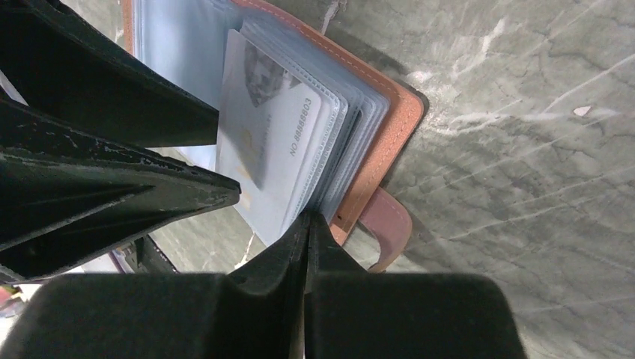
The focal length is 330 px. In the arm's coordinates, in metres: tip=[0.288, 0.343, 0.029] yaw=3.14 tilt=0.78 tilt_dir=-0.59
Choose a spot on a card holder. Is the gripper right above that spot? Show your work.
Card holder: at (369, 206)
Where the gripper would land: (330, 205)
Offset right in the image ≈ 0.023 m
Offset up in the image ≈ 0.010 m
Image right, in the arm's axes = (cos(yaw), sin(yaw)) = (cos(3.14), sin(3.14)) = (-1.000, 0.002)
Image up, in the arm's axes = (-sin(yaw), cos(yaw)) = (-0.002, -1.000)
Move = offset right * image right + offset up * image up = 0.023 * (-1.000, 0.002) + 0.010 * (-0.002, -1.000) = (-0.023, -0.010) m
Goal = tip + move = (0.288, 0.343) + (-0.023, -0.010) = (0.265, 0.333) m
Length of the move = sqrt((-0.023)^2 + (-0.010)^2) = 0.025 m
Lined up (within 0.02 m)? 0.025 >= 0.02, so no
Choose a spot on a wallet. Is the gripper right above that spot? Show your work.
Wallet: at (192, 37)
Where the gripper would land: (330, 205)
Offset right in the image ≈ -0.066 m
Offset up in the image ≈ 0.075 m
Image right, in the arm's axes = (cos(yaw), sin(yaw)) = (cos(3.14), sin(3.14)) = (-1.000, 0.002)
Image up, in the arm's axes = (-sin(yaw), cos(yaw)) = (-0.002, -1.000)
Move = offset right * image right + offset up * image up = -0.066 * (-1.000, 0.002) + 0.075 * (-0.002, -1.000) = (0.066, -0.075) m
Goal = tip + move = (0.288, 0.343) + (0.066, -0.075) = (0.354, 0.268) m
Length of the move = sqrt(0.066^2 + (-0.075)^2) = 0.100 m
Lined up (within 0.02 m)? 0.100 >= 0.02, so no
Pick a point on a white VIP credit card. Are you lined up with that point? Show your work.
White VIP credit card: at (269, 104)
Where the gripper would land: (330, 205)
Offset right in the image ≈ -0.011 m
Offset up in the image ≈ 0.053 m
Image right, in the arm's axes = (cos(yaw), sin(yaw)) = (cos(3.14), sin(3.14)) = (-1.000, 0.002)
Image up, in the arm's axes = (-sin(yaw), cos(yaw)) = (-0.002, -1.000)
Move = offset right * image right + offset up * image up = -0.011 * (-1.000, 0.002) + 0.053 * (-0.002, -1.000) = (0.011, -0.053) m
Goal = tip + move = (0.288, 0.343) + (0.011, -0.053) = (0.299, 0.290) m
Length of the move = sqrt(0.011^2 + (-0.053)^2) = 0.054 m
Lined up (within 0.02 m)? 0.054 >= 0.02, so no
